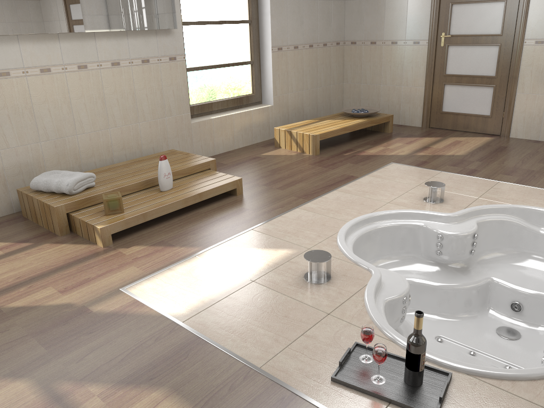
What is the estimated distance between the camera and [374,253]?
339cm

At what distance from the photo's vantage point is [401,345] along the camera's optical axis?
201cm

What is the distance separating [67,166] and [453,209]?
3.09 meters

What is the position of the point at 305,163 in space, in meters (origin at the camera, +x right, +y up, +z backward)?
(0.33, 0.40, -4.69)

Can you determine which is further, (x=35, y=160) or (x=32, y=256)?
(x=35, y=160)

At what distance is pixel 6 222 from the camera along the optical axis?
3.50 m

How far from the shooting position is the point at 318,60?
6.14 m

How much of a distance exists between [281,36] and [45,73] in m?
2.82

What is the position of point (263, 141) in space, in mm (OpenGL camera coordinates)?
(-106, 758, -5672)

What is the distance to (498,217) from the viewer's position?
3.41 m

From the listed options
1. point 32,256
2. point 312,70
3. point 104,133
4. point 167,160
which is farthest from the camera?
point 312,70

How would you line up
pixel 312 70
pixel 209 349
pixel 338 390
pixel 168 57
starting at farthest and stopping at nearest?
pixel 312 70
pixel 168 57
pixel 209 349
pixel 338 390

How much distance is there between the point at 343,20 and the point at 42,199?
4706 millimetres

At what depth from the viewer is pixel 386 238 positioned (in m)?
3.38

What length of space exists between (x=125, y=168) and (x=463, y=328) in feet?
9.41

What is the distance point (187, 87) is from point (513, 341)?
3539 mm

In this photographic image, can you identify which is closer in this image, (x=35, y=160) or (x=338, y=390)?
(x=338, y=390)

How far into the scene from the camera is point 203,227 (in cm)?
329

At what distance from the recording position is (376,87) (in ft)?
20.9

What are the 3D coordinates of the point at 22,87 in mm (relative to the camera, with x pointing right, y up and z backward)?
(-1870, 870, -3532)

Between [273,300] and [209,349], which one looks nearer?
[209,349]

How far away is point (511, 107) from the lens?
5.31m

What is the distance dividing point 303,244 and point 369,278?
1.84ft
